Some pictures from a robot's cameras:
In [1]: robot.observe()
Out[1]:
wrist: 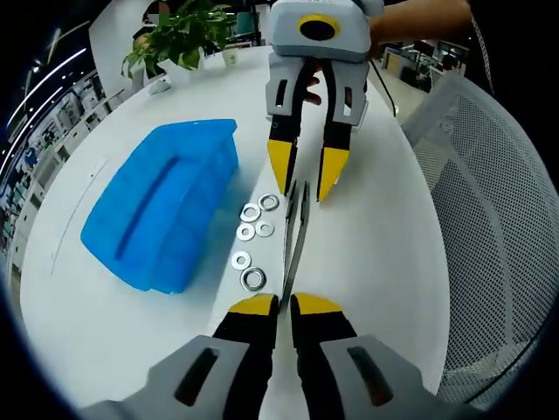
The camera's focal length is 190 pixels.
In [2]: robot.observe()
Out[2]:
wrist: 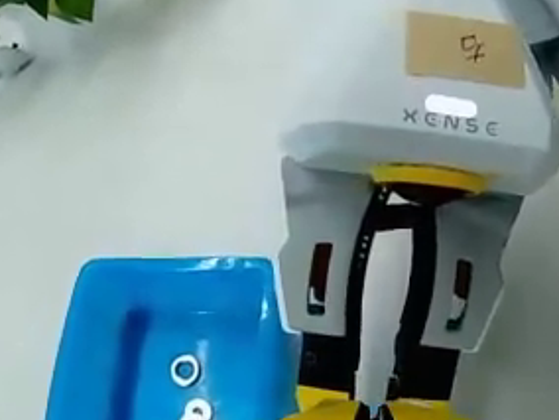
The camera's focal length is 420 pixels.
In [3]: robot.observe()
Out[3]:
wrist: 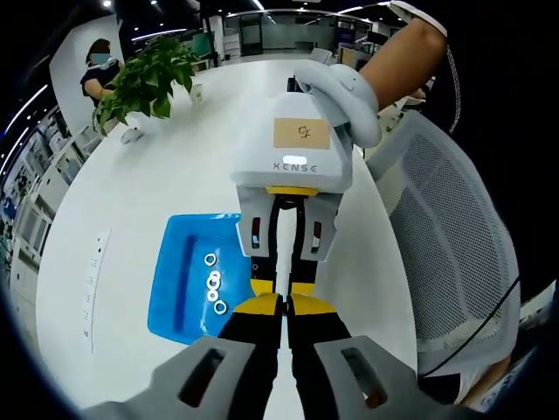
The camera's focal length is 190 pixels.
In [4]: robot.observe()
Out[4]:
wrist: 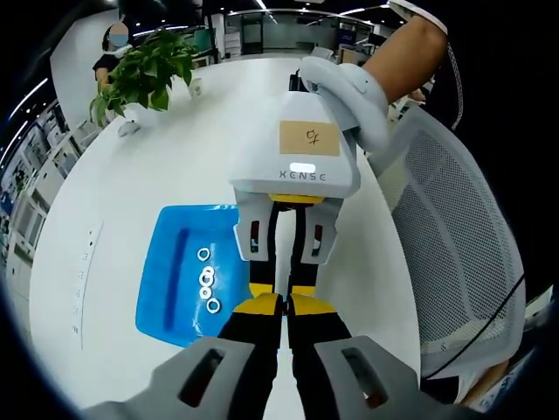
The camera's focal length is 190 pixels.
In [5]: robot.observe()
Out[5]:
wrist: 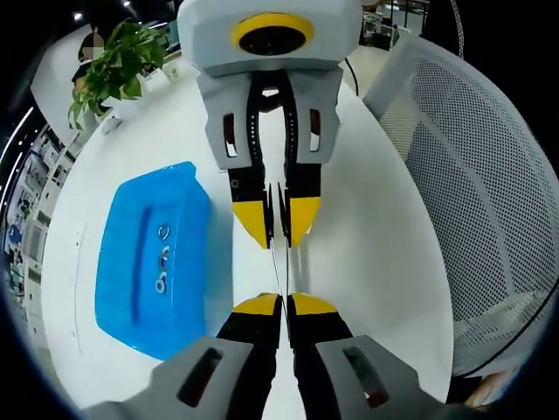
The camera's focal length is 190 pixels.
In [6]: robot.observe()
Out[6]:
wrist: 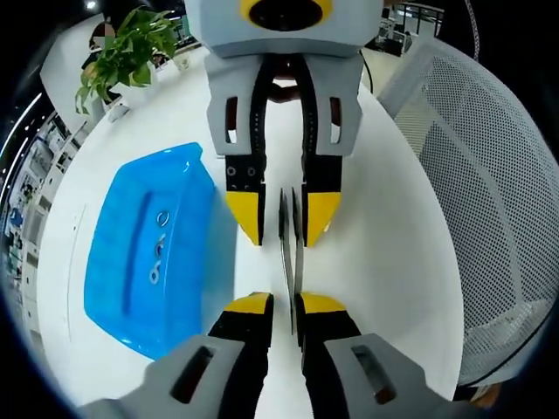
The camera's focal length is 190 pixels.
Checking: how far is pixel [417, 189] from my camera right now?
Approximately 155 mm

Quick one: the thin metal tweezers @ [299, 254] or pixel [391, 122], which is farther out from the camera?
Pixel [391, 122]

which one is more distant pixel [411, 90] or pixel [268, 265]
Pixel [411, 90]

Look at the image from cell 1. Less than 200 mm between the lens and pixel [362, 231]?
Yep

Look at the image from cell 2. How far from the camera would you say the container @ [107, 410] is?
Approximately 213 mm

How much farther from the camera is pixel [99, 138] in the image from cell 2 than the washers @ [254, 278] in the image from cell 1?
262 mm

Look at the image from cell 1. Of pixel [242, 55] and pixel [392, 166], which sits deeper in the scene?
Pixel [242, 55]

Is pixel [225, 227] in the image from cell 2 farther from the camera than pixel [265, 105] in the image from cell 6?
Yep

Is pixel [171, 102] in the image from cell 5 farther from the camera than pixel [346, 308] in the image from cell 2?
Yep

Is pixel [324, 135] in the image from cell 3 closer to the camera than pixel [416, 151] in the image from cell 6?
Yep

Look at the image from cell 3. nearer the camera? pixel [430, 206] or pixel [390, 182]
Pixel [430, 206]

